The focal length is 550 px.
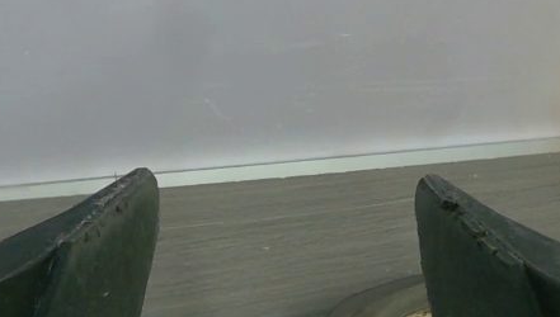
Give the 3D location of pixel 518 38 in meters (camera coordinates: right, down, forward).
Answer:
(0.216, -0.109, 0.483)

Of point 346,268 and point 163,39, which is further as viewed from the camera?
point 346,268

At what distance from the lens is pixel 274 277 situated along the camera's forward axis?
47.1 cm

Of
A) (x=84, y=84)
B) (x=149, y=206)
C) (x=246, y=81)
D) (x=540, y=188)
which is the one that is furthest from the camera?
(x=540, y=188)

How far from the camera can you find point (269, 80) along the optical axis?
0.455 meters

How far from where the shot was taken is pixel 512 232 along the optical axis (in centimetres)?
9.7

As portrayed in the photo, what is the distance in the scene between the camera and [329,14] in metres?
0.410

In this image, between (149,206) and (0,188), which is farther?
(0,188)

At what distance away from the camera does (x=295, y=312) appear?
1.498 ft

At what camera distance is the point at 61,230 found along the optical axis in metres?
0.101

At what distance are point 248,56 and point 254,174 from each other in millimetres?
139

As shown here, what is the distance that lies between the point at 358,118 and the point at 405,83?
0.057 meters

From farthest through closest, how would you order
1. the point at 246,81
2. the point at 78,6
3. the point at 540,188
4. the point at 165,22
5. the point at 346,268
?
the point at 540,188 > the point at 346,268 > the point at 246,81 > the point at 165,22 > the point at 78,6

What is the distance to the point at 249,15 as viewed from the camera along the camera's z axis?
0.393m

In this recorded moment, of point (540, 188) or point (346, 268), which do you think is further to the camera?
point (540, 188)

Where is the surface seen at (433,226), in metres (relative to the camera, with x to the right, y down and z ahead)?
(0.036, 0.016, 0.129)

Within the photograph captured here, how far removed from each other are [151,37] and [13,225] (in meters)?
0.202

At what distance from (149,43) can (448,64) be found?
0.266 meters

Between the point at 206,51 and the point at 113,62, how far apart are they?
0.068 m

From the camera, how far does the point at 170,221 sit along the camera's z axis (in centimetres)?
48.5

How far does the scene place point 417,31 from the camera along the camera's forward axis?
0.446 meters

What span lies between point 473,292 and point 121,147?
418mm

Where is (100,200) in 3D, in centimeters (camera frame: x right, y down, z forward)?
(-3.8, 0.9, 11.8)
